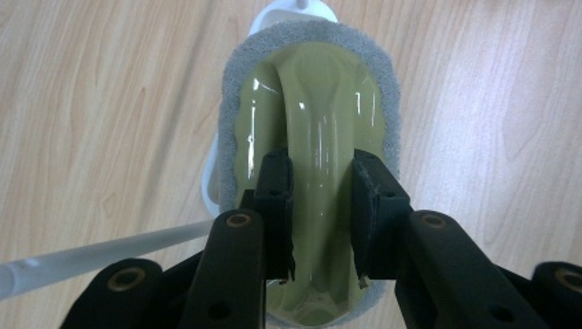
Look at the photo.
Going by depth from the camera, is the white bar @ (x=103, y=252) the nearer one relative to the small white dish @ (x=209, y=178)?
1: Yes
2: No
Answer: 1
Which one is closer up, the olive-green scrubber @ (x=312, y=124) or pixel (x=430, y=187)?
1: pixel (x=430, y=187)
2: the olive-green scrubber @ (x=312, y=124)
Answer: 2
What's the camera depth reading for pixel (x=243, y=148)?
1: 0.115 m
2: 0.193 m
3: 0.069 m
Answer: 1
